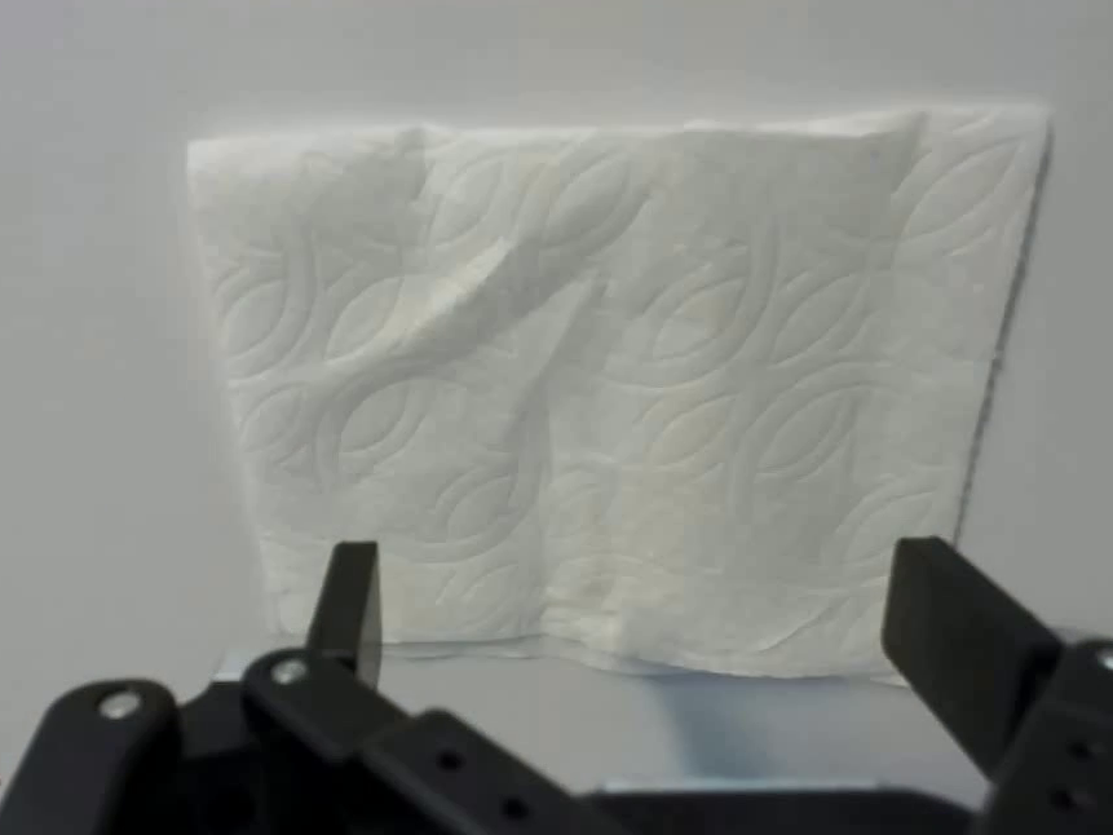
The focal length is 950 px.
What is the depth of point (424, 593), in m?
0.264
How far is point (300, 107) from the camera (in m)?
0.206
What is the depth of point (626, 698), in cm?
27.3
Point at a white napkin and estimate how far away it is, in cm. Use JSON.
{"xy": [613, 376], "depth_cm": 22.5}
